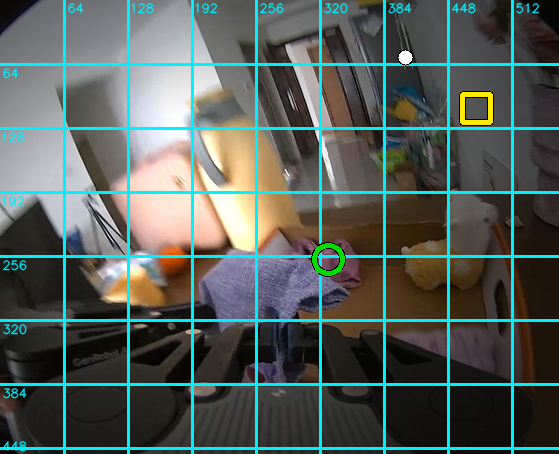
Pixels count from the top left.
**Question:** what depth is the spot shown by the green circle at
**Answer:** 0.3 m.

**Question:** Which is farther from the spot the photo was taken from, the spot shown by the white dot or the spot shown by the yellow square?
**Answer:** The spot shown by the white dot.

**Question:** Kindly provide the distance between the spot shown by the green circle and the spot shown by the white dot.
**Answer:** 2.8 m.

